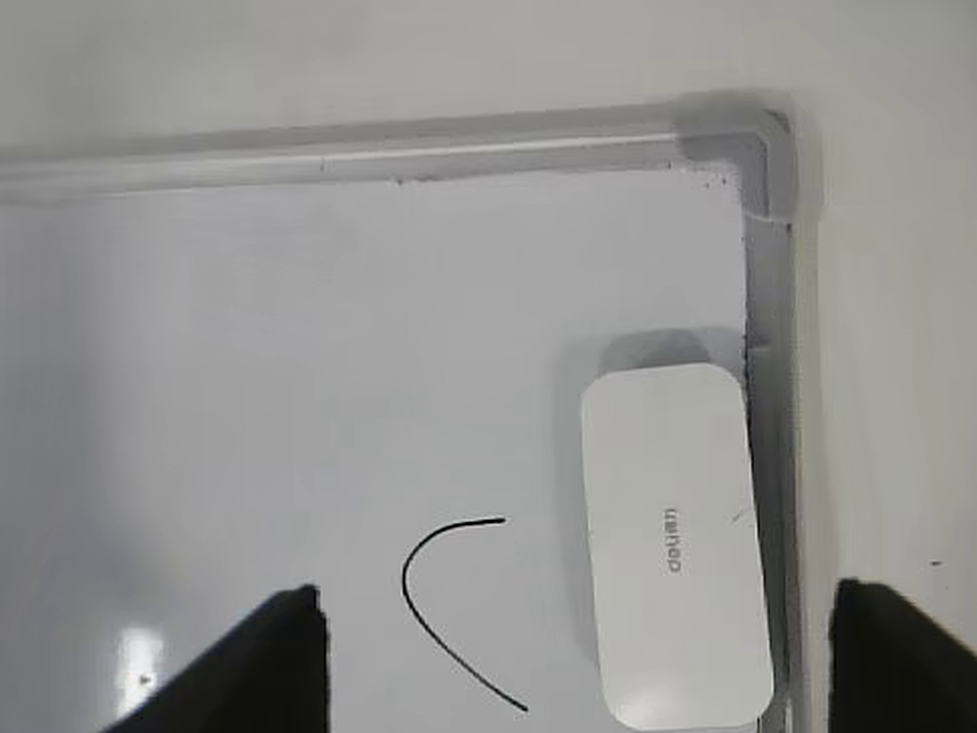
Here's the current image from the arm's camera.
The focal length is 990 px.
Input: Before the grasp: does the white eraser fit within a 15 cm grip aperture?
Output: Yes
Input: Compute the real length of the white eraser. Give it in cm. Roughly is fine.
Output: About 14 cm
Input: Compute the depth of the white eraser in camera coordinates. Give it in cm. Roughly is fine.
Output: About 37 cm
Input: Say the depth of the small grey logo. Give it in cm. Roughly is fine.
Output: About 38 cm
